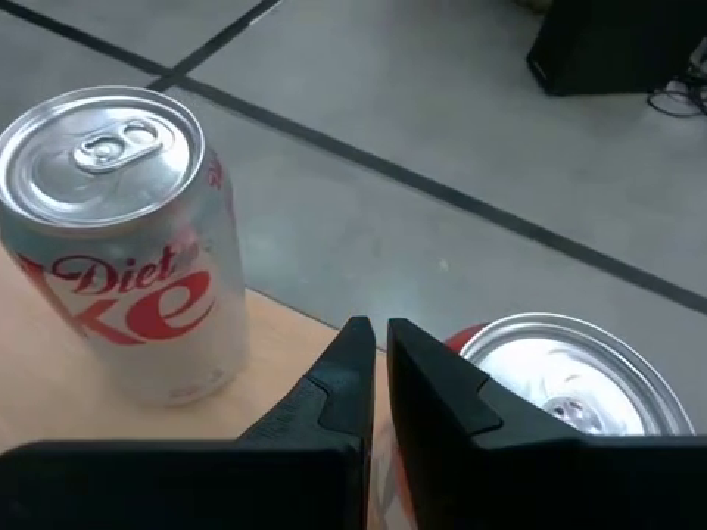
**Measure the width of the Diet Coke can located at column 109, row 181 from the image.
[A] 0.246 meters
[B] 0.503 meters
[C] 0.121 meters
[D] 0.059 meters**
D

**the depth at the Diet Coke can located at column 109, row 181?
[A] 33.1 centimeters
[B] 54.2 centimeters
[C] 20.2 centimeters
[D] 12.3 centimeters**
D

